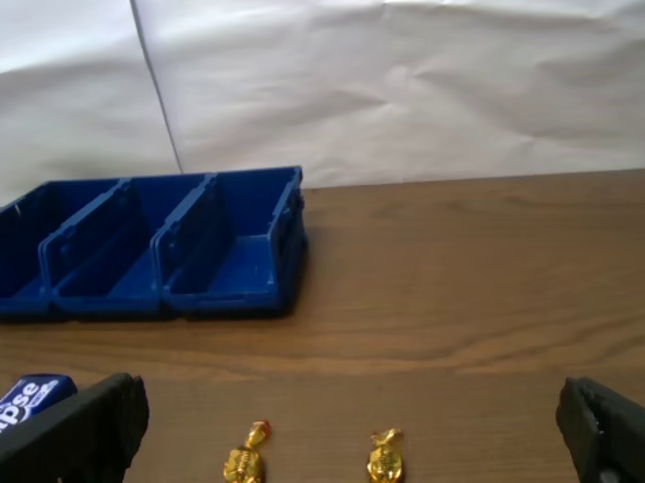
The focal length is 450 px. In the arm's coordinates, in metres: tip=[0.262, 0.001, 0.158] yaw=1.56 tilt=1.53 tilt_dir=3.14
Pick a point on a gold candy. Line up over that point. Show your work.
Gold candy: pixel (240, 461)
Spot straight below the gripper: below the image
Gap right in the image ≈ -0.088 m
Gap up in the image ≈ 0.090 m
Image right, in the arm's axes = (cos(yaw), sin(yaw)) = (cos(1.56), sin(1.56)) = (0.011, 1.000)
Image up, in the arm's axes = (-sin(yaw), cos(yaw)) = (-1.000, 0.011)
Move = gap right × image right + gap up × image up = -0.088 × (0.011, 1.000) + 0.090 × (-1.000, 0.011) = (-0.091, -0.087) m
Target = tip + move = (0.262, 0.001) + (-0.091, -0.087) = (0.171, -0.086) m
Distance to move = √((-0.091)² + (-0.087)²) = 0.126 m
Lined up already (within 0.02 m)? 0.126 ≥ 0.02, so no
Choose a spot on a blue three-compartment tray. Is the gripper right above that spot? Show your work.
Blue three-compartment tray: pixel (178, 244)
Spot straight below the gripper: below the image
Gap right in the image ≈ -0.170 m
Gap up in the image ≈ 0.257 m
Image right, in the arm's axes = (cos(yaw), sin(yaw)) = (cos(1.56), sin(1.56)) = (0.011, 1.000)
Image up, in the arm's axes = (-sin(yaw), cos(yaw)) = (-1.000, 0.011)
Move = gap right × image right + gap up × image up = -0.170 × (0.011, 1.000) + 0.257 × (-1.000, 0.011) = (-0.259, -0.167) m
Target = tip + move = (0.262, 0.001) + (-0.259, -0.167) = (0.003, -0.166) m
Distance to move = √((-0.259)² + (-0.167)²) = 0.308 m
Lined up (within 0.02 m)? 0.308 ≥ 0.02, so no
